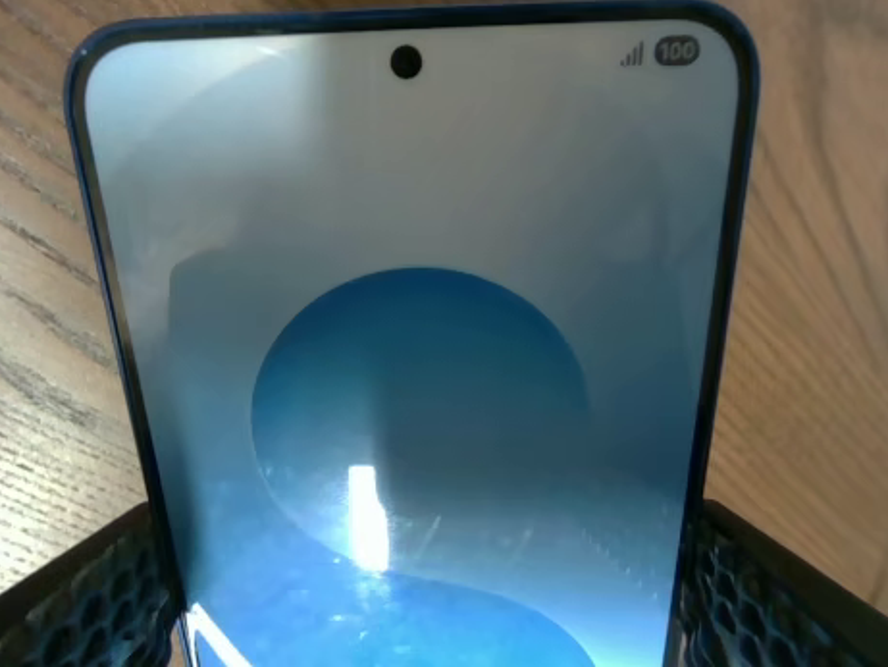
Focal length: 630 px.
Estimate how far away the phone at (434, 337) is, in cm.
7.8
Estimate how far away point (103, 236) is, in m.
0.074
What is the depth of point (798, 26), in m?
0.209
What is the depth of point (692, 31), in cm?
6.3
